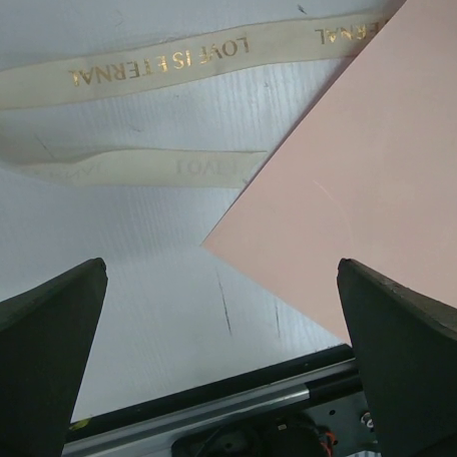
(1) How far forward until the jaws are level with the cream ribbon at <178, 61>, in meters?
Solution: I'd say 0.146 meters.
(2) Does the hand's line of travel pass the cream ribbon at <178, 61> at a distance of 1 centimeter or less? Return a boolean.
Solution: false
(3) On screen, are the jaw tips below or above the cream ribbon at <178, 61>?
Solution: The jaw tips appear below the cream ribbon at <178, 61> in the picture.
